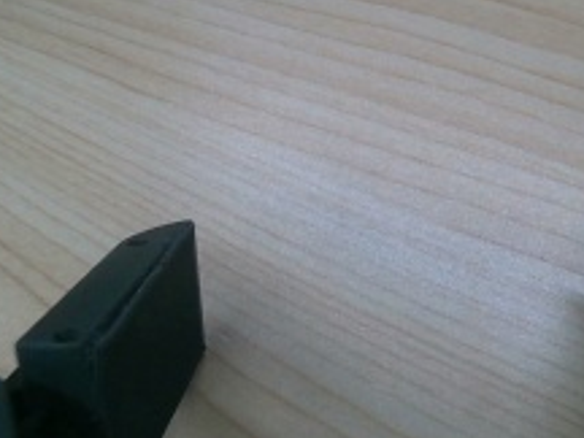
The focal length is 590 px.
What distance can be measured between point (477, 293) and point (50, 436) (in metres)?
0.070

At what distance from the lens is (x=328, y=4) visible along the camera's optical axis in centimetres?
14.6

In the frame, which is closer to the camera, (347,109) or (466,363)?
(466,363)

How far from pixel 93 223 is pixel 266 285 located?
0.038m

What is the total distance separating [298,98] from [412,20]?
36 mm

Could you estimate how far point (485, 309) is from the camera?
0.331ft

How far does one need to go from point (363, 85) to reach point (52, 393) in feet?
0.304

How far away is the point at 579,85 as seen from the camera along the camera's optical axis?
0.411 ft

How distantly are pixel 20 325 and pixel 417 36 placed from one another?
104mm

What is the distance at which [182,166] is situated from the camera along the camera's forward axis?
12.6 centimetres

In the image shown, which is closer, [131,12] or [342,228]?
[342,228]

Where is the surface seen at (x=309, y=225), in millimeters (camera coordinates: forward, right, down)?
(114, 4, 1)

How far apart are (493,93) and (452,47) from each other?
0.054 ft

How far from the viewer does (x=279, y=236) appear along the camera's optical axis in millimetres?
113

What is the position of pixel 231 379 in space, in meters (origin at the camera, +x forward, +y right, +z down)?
(0.103, -0.010, 0.027)

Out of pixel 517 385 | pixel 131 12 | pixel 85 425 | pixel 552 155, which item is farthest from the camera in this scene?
pixel 131 12

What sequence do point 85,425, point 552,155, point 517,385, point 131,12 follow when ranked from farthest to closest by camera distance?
point 131,12
point 552,155
point 517,385
point 85,425

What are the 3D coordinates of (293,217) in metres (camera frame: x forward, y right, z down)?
(0.115, 0.001, 0.000)

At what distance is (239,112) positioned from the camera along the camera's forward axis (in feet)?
0.431

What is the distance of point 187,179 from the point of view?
0.406 ft

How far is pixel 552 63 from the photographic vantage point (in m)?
0.129

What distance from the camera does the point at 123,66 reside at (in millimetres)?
142

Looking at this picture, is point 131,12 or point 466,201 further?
point 131,12
